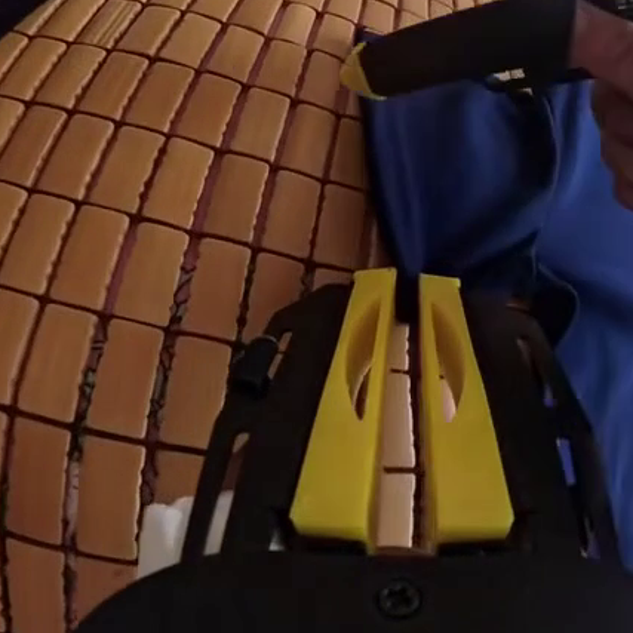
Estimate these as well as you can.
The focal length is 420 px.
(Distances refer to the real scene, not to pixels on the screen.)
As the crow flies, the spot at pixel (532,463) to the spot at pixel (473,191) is 6.1 inches.
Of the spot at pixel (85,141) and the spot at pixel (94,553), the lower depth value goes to the spot at pixel (94,553).
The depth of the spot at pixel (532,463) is 2.6 inches.
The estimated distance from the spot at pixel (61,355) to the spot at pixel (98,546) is 2.7 inches.
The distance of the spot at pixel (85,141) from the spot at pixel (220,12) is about 4.4 inches.
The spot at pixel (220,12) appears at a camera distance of 8.0 inches.
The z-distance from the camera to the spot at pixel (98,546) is 5.1 inches.
